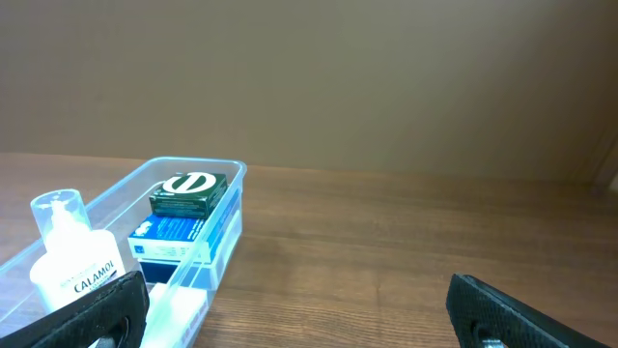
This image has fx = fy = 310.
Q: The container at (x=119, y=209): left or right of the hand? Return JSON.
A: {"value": "left"}
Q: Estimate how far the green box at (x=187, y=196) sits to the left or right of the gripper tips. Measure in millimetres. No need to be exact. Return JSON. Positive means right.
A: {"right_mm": -122}
